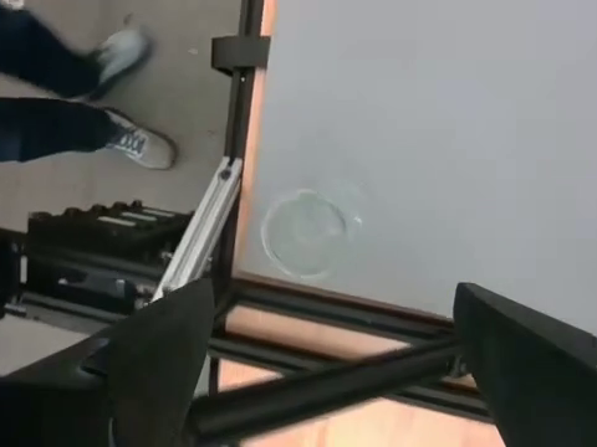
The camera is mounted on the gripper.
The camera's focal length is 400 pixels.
Prompt: What's the distance from my viewpoint to the surface at x=263, y=316?
A) 37cm
B) 75cm
Response: A

Prompt: Relative to the camera, is the surface at x=462, y=67 nearer than the surface at x=199, y=122?
A) Yes
B) No
Response: A

Prompt: Which is the more distant of the surface at x=167, y=420 and the surface at x=509, y=217?
A) the surface at x=509, y=217
B) the surface at x=167, y=420
Response: A

Prompt: Estimate the camera's range to the surface at x=430, y=155.
A) 32cm
B) 59cm
C) 18cm
Response: A

Prompt: Camera distance of the surface at x=167, y=317?
A) 8cm
B) 2cm
C) 4cm
Response: A

Prompt: Distance from the surface at x=430, y=155 to the surface at x=509, y=217?
A) 8cm
B) 5cm
Response: A

Prompt: How much distance lies between the surface at x=167, y=420 and the surface at x=199, y=122, point to point?
A) 75cm
B) 124cm
Response: B

Prompt: distance the surface at x=167, y=317 and the surface at x=263, y=316
A) 118cm
B) 59cm
C) 237cm
D) 30cm
Response: D

